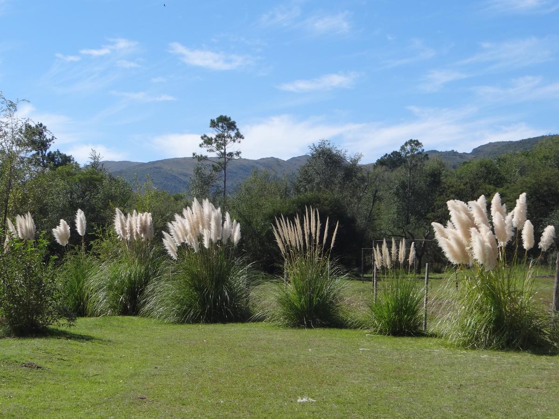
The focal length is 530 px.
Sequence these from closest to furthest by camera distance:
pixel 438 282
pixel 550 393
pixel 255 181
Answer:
pixel 550 393 → pixel 438 282 → pixel 255 181

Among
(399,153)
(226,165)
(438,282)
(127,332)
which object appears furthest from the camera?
(399,153)

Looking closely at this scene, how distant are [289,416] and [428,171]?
4847 cm

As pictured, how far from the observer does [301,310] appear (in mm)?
10438

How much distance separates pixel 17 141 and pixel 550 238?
60.6ft

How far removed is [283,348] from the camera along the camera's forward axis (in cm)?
805

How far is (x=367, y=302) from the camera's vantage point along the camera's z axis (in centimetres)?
1018

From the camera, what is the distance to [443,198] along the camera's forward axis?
3625cm

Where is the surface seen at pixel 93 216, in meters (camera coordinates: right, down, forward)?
(-11.24, 0.44, 32.34)

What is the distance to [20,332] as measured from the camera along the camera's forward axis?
812 cm

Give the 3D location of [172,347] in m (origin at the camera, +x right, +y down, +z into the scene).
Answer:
(-1.64, 2.11, 8.17)

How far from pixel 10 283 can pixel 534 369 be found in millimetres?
7334

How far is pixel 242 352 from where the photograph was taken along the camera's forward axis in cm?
770

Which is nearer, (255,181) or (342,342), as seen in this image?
(342,342)

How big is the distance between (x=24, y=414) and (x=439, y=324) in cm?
661

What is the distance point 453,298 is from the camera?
8.56 metres

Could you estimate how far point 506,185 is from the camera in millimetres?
36531

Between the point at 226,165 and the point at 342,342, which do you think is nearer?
the point at 342,342

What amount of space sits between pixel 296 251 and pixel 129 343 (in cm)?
425

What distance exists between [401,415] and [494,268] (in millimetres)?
3934

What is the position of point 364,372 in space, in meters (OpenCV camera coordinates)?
(1.01, 1.95, 6.41)

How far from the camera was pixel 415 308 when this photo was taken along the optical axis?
9328 millimetres
